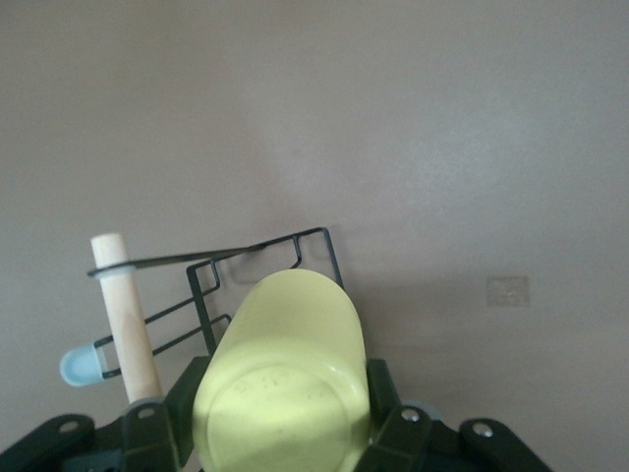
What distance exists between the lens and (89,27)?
0.371m

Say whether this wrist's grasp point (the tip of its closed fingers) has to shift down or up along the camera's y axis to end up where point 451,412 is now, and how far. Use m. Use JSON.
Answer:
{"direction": "down", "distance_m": 0.079}

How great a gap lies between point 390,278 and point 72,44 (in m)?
0.385

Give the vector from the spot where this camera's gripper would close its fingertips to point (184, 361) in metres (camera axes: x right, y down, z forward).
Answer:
(-0.113, 0.056, 0.189)

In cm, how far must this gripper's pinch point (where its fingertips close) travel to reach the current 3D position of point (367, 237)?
16.8

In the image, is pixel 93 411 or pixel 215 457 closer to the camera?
pixel 215 457

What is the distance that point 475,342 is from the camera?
0.966 feet

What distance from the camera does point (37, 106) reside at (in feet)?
1.271

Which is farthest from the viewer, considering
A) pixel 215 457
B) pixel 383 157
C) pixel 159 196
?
pixel 159 196

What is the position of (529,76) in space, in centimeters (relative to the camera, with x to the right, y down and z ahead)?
(15.9, -12.1, 28.2)

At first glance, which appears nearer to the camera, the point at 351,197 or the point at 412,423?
the point at 412,423

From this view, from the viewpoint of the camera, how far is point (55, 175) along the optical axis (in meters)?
0.383

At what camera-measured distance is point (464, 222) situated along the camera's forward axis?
0.294 m

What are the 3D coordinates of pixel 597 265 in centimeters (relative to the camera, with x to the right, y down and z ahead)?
(20.4, 2.1, 27.4)

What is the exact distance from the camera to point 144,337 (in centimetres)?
16.1

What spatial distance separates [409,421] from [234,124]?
0.960ft

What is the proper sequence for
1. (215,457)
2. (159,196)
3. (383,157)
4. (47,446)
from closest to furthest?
1. (47,446)
2. (215,457)
3. (383,157)
4. (159,196)

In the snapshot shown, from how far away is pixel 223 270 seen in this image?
1.120ft

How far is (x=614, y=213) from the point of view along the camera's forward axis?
0.271m

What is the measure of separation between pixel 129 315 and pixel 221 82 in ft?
0.819

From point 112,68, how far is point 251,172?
0.589ft

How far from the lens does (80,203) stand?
1.236 ft

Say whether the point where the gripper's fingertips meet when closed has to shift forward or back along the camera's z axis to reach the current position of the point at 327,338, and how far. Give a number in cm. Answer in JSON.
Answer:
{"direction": "back", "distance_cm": 3.3}

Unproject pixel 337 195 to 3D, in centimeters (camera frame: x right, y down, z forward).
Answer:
(1.7, -3.5, 31.7)

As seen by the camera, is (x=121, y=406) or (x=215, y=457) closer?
(x=215, y=457)

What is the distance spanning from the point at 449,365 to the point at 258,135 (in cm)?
24.8

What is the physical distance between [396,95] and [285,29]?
0.372 ft
